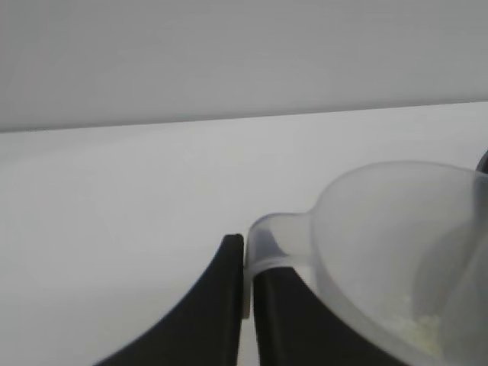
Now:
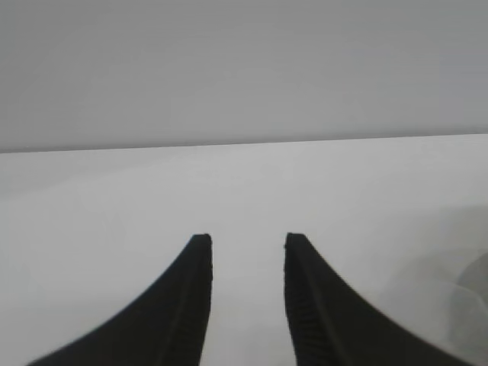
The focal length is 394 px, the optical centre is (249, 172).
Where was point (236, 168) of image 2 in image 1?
[196, 148]
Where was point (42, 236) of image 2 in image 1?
out of view
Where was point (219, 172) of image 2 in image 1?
[177, 153]
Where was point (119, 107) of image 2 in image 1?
[69, 86]
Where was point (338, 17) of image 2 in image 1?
out of view
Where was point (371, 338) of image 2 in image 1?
on the gripper
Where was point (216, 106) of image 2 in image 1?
[174, 83]
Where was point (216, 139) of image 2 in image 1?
[178, 119]
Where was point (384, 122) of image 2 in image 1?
[358, 96]
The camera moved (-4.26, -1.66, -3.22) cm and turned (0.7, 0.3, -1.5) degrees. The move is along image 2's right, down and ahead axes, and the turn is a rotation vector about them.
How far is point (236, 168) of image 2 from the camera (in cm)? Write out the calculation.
Same point in image 1: (196, 148)
Lens distortion: small
Corrected for the turn = (196, 148) rotated by (-0.7, -0.3, 1.5) degrees = (195, 151)
Shift in x = 195 − 236 = -41 px
Pixels from centre = 195 − 249 = -54 px
Depth = (focal length × move right − pixels from centre × move ahead) / shift = (394 × (-4.26) − (-54) × (-3.22)) / (-41) = (-1678.44 − 173.88) / (-41) = -1852.32 / (-41) = 45.2 cm
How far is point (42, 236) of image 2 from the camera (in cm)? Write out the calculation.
Same point in image 1: out of view, so can't triangulate
Estimated depth ≈ 35.4 cm
